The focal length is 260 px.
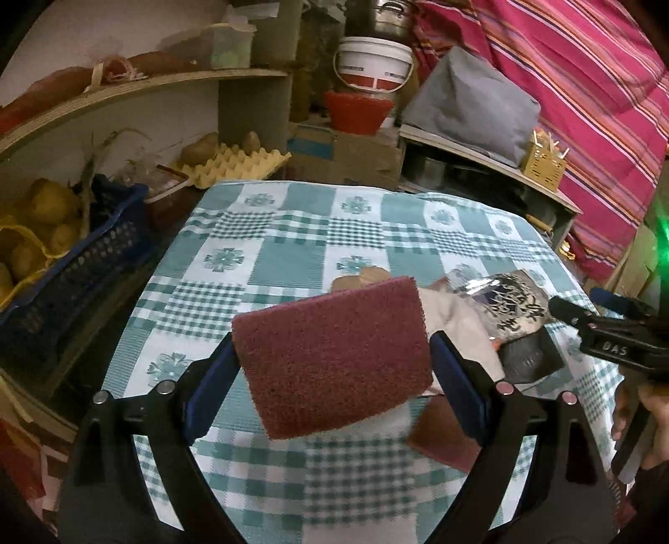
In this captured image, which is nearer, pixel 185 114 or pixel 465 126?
pixel 185 114

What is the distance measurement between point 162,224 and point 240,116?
48.7 centimetres

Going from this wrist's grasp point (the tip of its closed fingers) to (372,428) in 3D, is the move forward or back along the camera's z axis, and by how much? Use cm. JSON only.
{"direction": "forward", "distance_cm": 3.7}

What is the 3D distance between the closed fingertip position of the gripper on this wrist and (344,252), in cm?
20.2

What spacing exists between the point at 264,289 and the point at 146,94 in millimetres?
614

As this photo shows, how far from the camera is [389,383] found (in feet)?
0.336

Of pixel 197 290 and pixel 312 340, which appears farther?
pixel 197 290

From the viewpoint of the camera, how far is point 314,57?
80.2 cm

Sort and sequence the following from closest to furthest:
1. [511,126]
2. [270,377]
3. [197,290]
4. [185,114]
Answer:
[270,377] → [197,290] → [185,114] → [511,126]

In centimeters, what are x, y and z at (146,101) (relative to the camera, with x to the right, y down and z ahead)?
(-46.8, -41.2, 41.4)

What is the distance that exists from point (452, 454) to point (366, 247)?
0.859 feet

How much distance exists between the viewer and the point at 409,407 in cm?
18.3

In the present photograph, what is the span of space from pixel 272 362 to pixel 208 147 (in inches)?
28.30

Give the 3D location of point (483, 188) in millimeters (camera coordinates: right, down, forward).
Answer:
(653, -342, 954)

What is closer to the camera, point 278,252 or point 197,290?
point 197,290

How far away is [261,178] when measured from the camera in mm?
591

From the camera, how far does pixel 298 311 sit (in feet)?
0.337

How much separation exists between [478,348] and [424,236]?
23.5cm

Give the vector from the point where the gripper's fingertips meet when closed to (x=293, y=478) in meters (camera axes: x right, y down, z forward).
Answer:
(-0.028, 0.111, 0.001)

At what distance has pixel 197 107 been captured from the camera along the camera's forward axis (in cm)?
60.4

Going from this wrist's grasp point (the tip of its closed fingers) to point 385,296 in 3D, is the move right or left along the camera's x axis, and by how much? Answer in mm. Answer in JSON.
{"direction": "right", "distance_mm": 22}

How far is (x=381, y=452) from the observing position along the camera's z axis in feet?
0.500

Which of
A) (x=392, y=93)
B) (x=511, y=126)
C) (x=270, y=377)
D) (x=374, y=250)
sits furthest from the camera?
(x=392, y=93)

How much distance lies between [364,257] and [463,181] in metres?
0.956

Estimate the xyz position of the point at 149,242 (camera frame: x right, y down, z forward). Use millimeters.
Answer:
(-324, -41, 368)

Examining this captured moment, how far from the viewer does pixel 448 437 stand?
5.99 inches

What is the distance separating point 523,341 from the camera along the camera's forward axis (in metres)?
0.189
